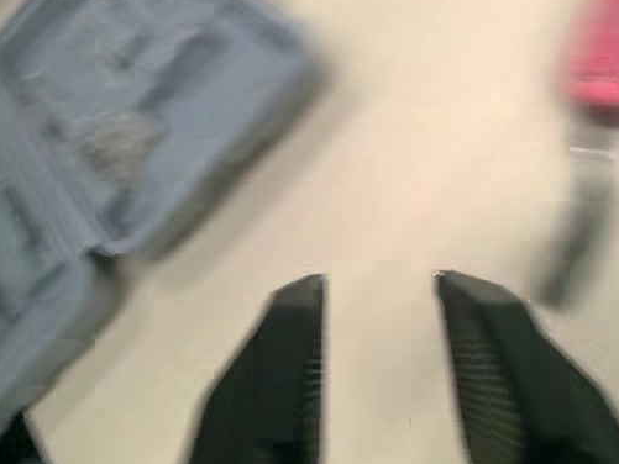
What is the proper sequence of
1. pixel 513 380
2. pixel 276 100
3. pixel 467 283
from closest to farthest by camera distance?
pixel 513 380
pixel 467 283
pixel 276 100

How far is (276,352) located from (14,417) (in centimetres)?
19.8

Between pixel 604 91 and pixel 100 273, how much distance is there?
206 millimetres

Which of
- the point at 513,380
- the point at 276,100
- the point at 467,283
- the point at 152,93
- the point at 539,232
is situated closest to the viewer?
the point at 513,380

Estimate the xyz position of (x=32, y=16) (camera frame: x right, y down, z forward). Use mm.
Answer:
(-167, -131, 301)

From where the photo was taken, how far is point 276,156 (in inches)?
8.23

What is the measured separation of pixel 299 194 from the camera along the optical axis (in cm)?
20.3

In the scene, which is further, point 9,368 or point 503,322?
point 9,368

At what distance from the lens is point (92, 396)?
0.678 ft

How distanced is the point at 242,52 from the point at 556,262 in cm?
16.9

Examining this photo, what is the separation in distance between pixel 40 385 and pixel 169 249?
0.080 metres

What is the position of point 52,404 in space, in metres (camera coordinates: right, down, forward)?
(-0.112, 0.075, 0.214)

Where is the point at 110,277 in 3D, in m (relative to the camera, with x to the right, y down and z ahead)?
(-0.087, 0.020, 0.216)

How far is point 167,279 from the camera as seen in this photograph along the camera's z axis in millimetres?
212

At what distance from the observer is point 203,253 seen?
21.0cm

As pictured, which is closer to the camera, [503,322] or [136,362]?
[503,322]

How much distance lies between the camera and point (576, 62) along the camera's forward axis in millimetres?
174

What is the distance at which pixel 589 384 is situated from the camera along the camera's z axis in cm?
6.2

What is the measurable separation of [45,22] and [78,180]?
126 mm

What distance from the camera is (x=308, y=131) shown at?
20.8 centimetres

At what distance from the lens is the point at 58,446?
0.677ft

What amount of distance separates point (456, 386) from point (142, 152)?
200 millimetres

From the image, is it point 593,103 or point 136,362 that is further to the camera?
point 136,362
